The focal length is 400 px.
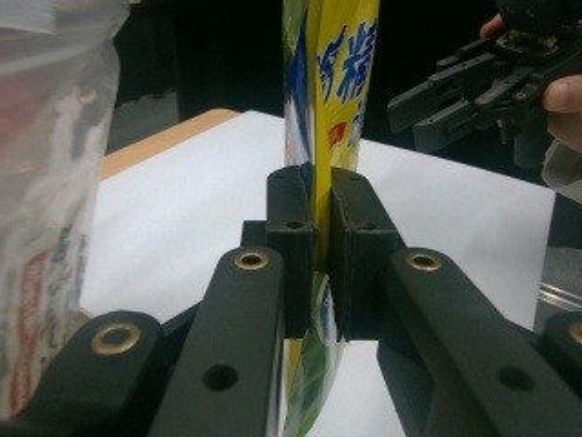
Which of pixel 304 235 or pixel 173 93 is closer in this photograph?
pixel 304 235

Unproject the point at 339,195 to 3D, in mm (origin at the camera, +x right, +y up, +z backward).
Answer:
(12, 6, -96)

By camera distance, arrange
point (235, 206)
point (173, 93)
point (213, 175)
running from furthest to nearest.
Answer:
point (173, 93) > point (213, 175) > point (235, 206)

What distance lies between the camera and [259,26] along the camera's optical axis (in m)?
1.28

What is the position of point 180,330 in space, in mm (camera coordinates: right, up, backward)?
(-20, -20, -70)

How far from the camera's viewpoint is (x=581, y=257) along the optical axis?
1.51 m

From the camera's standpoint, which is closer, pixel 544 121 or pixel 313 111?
pixel 313 111

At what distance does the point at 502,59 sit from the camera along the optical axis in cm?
29.8

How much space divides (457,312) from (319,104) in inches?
2.20

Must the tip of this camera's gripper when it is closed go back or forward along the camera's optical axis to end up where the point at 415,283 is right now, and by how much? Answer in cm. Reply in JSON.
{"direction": "back", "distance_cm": 3.9}

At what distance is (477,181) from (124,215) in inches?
18.03

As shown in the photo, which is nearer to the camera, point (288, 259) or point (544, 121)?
point (288, 259)

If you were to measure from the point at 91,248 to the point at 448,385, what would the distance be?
415mm

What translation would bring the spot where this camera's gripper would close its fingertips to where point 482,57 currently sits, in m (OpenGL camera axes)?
(0.144, 0.119, -0.195)

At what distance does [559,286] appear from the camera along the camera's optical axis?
4.555 feet

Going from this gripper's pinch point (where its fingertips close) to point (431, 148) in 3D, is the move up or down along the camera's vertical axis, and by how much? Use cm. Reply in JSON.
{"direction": "up", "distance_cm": 4.3}

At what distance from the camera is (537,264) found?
0.40 m

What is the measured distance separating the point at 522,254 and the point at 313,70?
412 mm

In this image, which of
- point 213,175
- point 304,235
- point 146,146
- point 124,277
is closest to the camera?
point 304,235

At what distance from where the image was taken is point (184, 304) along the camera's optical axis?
0.34 metres

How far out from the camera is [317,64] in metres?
0.09

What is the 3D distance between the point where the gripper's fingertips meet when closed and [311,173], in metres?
0.01

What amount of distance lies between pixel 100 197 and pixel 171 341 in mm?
466

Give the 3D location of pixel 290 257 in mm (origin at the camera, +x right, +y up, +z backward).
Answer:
(0, -8, -84)

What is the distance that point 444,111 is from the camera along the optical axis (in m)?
0.27

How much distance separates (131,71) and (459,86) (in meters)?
2.62

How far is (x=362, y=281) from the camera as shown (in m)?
0.08
